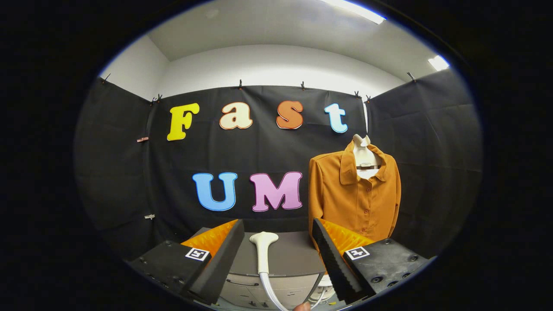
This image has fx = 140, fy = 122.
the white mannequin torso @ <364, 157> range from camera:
45.6 cm
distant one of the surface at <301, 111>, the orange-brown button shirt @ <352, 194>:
the surface at <301, 111>
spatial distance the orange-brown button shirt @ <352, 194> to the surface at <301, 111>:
80.5 cm
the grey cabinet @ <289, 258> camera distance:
37.6 cm
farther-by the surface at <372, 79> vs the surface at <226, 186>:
26.8 cm
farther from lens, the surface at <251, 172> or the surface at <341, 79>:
the surface at <341, 79>
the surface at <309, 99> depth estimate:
100.9 cm
